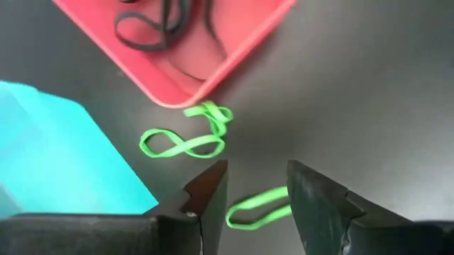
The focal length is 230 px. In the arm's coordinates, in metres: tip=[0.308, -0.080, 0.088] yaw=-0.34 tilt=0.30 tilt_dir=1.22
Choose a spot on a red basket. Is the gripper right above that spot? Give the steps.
Red basket: at (246, 18)
Spot straight below the gripper: (240, 146)
Error right in the image: about 0.005 m
Error up in the image: about 0.111 m
Image right, in the arm's axes = (cos(yaw), sin(yaw)) = (cos(-0.34), sin(-0.34)) = (0.943, -0.333)
Image up, in the arm's axes = (-sin(yaw), cos(yaw)) = (0.333, 0.943)
Move = error right * image right + error up * image up = 0.005 * (0.943, -0.333) + 0.111 * (0.333, 0.943) = (0.042, 0.103) m
New position = tip + move = (0.308, -0.080) + (0.042, 0.103) = (0.350, 0.023) m
Distance to move = sqrt(0.042^2 + 0.103^2) = 0.111 m
Lined up (within 0.02 m)? 0.111 >= 0.02, so no
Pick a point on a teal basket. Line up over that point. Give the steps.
Teal basket: at (95, 183)
Spot straight below the gripper: (240, 146)
Error right in the image: about -0.125 m
Error up in the image: about -0.029 m
Image right, in the arm's axes = (cos(yaw), sin(yaw)) = (cos(-0.34), sin(-0.34)) = (0.943, -0.333)
Image up, in the arm's axes = (-sin(yaw), cos(yaw)) = (0.333, 0.943)
Move = error right * image right + error up * image up = -0.125 * (0.943, -0.333) + (-0.029) * (0.333, 0.943) = (-0.128, 0.014) m
New position = tip + move = (0.308, -0.080) + (-0.128, 0.014) = (0.180, -0.066) m
Distance to move = sqrt((-0.128)^2 + 0.014^2) = 0.129 m
Already lined up (within 0.02 m)? 0.129 >= 0.02, so no
